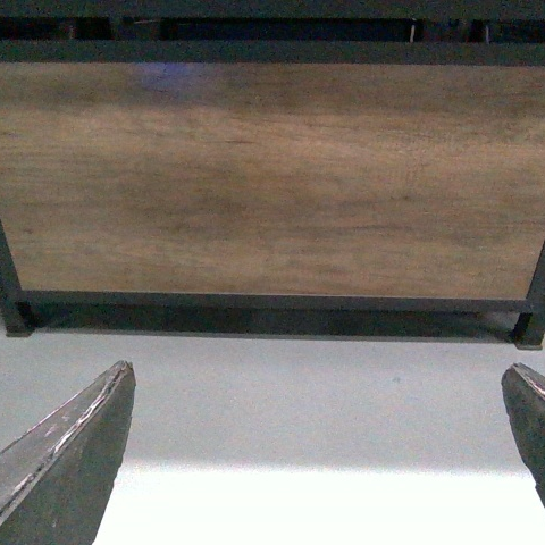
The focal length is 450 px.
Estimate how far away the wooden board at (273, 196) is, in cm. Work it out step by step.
Actual size: about 38.6 cm
Edges: (272, 293), (275, 65)
Apparent size = sqrt((275 - 272)^2 + (293 - 65)^2) = 228 px
Depth = focal length * actual size / apparent size = 450 * 38.6 / 228 = 76.2 cm
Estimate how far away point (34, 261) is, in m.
0.83
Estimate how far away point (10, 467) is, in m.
0.07
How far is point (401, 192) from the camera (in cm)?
73.5
